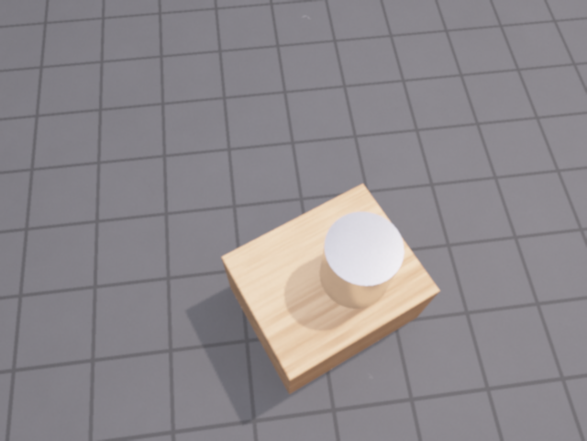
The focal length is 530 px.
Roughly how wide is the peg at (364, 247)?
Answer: Approx. 3.2 centimetres
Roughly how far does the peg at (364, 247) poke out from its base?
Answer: Approx. 3.3 centimetres
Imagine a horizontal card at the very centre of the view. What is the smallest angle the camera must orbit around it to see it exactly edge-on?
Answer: Approx. 65 degrees
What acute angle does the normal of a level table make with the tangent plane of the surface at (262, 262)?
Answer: Approx. 90 degrees
